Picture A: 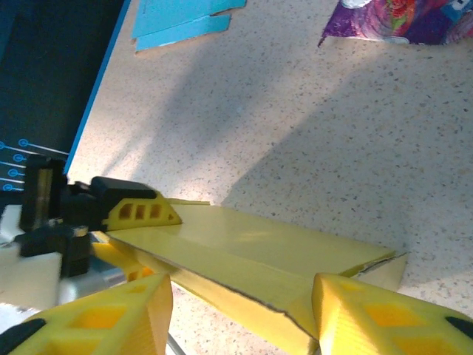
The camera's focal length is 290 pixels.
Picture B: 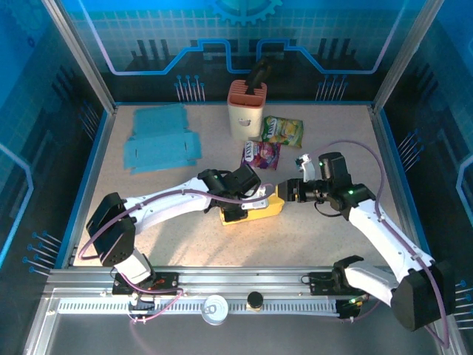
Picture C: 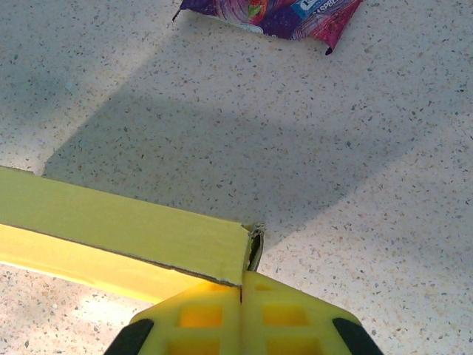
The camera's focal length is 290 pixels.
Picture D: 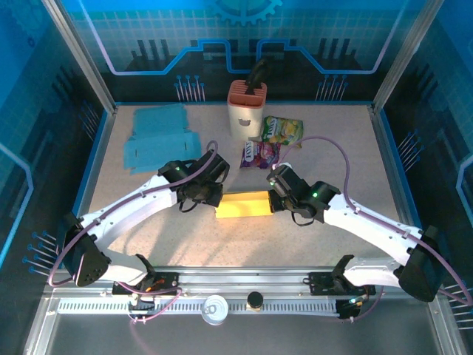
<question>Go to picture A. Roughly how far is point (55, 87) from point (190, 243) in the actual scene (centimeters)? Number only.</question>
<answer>67.9</answer>
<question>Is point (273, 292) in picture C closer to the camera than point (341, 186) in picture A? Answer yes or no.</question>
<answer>Yes.</answer>
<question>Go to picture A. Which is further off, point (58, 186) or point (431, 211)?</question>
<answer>point (431, 211)</answer>
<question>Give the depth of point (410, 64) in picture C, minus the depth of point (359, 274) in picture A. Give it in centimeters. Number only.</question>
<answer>10.8</answer>
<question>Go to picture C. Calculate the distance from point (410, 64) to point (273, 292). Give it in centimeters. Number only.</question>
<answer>24.9</answer>
